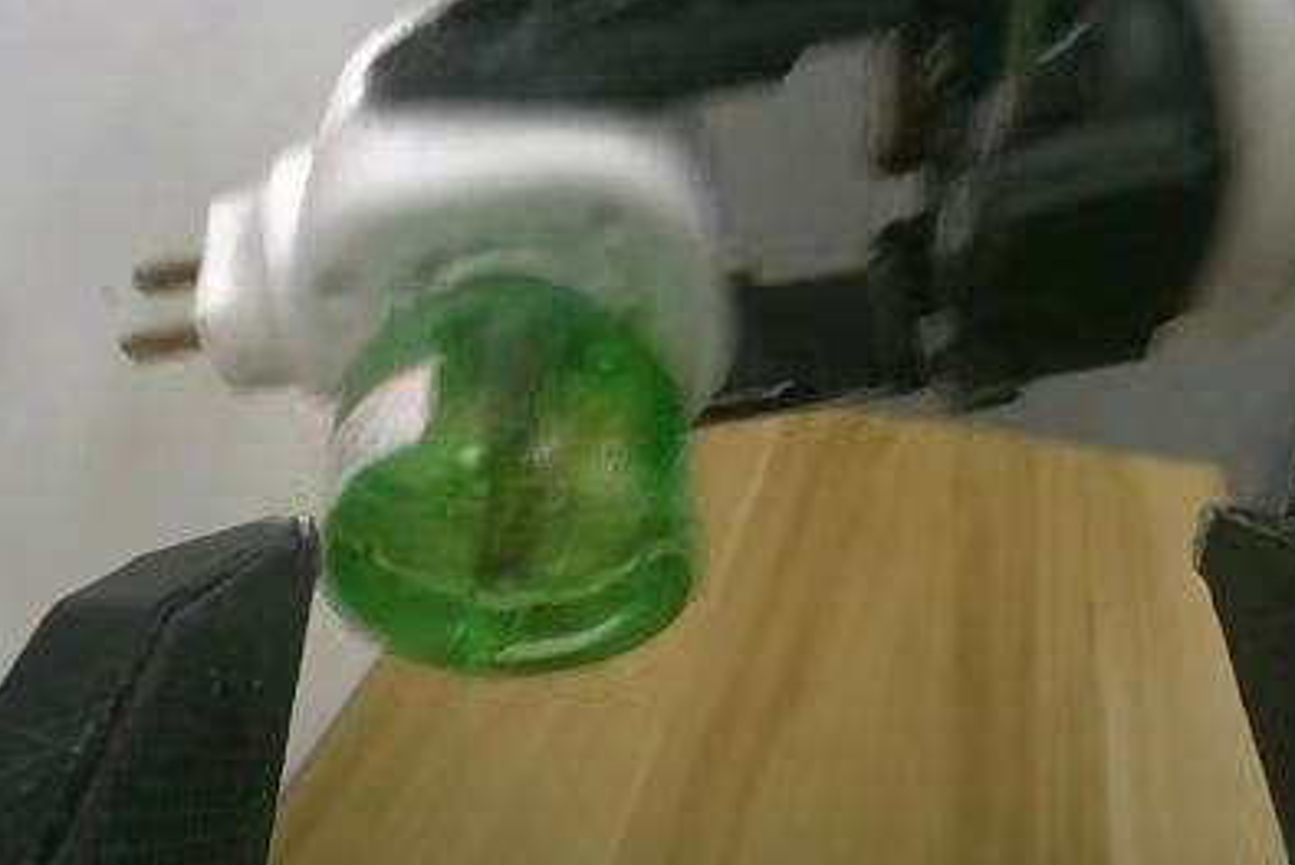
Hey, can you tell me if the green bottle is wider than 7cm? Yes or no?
No.
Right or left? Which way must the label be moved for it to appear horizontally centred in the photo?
Right.
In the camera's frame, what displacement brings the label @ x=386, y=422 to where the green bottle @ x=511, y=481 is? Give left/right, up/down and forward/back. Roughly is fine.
Right: 1cm / down: 1cm / back: 0cm.
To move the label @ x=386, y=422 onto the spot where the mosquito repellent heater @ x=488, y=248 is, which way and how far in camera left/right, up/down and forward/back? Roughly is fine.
Right: 1cm / up: 2cm / forward: 1cm.
